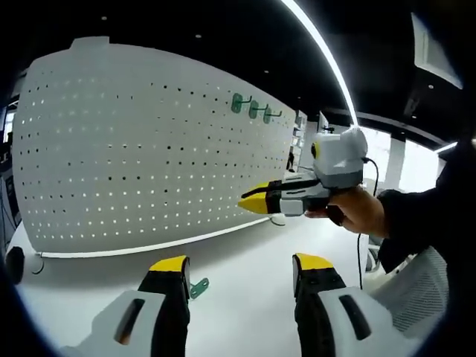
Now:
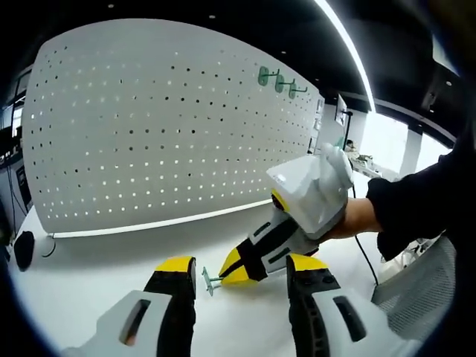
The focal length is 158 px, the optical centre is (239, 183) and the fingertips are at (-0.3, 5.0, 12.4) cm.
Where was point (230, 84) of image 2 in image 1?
[203, 113]
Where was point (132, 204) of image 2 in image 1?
[113, 230]
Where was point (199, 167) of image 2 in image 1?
[178, 197]
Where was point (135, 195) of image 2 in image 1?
[115, 222]
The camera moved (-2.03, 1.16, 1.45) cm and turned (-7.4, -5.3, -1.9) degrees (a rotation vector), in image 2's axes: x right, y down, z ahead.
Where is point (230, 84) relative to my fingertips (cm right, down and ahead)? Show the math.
Match in image 1: (203, 113)
Lens distortion: too large to triangulate
Estimated depth ≈ 24.1 cm
Right of the camera ≈ -1.5 cm
Down from the camera ≈ -17.5 cm
From the fingertips = (right, down, depth) - fingertips = (-1.5, -17.5, 24.1) - (-0.3, 5.0, 12.4) = (-1.2, -22.5, 11.7) cm
Between the fingers? no
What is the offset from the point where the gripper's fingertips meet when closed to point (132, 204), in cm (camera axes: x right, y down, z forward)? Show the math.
Match in image 1: (113, 230)
Lens distortion: too large to triangulate
Estimated depth ≈ 22.4 cm
Right of the camera ≈ -18.4 cm
Down from the camera ≈ 3.7 cm
From the fingertips = (right, down, depth) - fingertips = (-18.4, 3.7, 22.4) - (-0.3, 5.0, 12.4) = (-18.1, -1.3, 10.0) cm
Between the fingers? no
